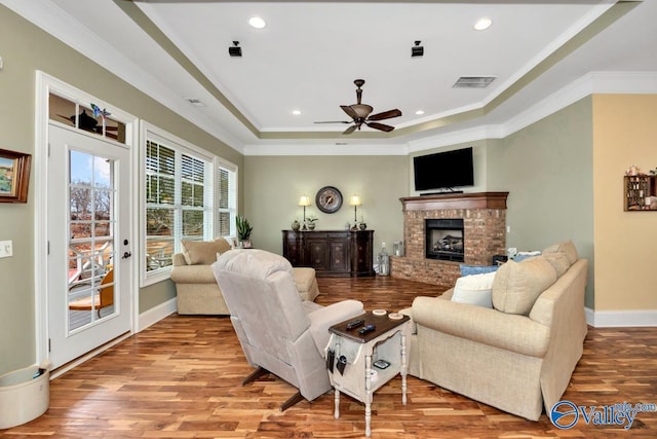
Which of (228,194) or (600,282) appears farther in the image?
(228,194)

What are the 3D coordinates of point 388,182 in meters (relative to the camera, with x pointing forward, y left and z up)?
(6.92, -1.37, 0.85)

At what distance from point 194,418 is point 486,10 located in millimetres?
3964

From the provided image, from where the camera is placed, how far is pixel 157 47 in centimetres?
295

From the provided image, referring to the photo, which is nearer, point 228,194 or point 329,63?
point 329,63

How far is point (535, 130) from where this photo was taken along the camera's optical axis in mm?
4637

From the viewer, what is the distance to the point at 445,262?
5.81 meters

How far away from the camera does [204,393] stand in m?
2.28

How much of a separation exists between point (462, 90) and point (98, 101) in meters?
4.53

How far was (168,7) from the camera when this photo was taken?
2627 mm

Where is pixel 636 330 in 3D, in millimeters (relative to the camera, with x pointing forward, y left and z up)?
(3420, -3485, -1253)

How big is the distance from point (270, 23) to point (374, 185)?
452cm

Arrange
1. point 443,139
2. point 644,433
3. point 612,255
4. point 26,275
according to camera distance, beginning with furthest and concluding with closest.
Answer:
1. point 443,139
2. point 612,255
3. point 26,275
4. point 644,433

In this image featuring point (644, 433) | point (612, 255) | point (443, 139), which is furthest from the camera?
point (443, 139)

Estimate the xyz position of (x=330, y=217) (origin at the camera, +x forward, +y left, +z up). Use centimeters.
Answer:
(695, -4, 5)

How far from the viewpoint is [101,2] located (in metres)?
2.32

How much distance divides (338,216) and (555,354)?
17.1ft

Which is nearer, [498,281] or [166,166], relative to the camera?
[498,281]

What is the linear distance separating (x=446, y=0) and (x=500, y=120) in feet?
10.9

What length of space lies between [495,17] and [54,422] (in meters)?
4.64

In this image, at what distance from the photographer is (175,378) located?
2480 millimetres

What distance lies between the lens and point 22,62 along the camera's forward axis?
2.21m

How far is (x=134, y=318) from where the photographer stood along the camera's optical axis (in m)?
3.42
